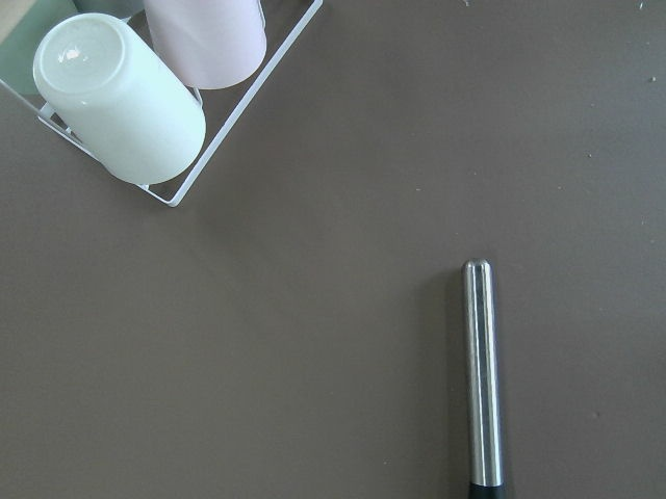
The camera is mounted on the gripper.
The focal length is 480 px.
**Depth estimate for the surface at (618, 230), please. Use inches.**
16.4 inches

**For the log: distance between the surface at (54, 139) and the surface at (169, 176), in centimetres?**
16.0 centimetres

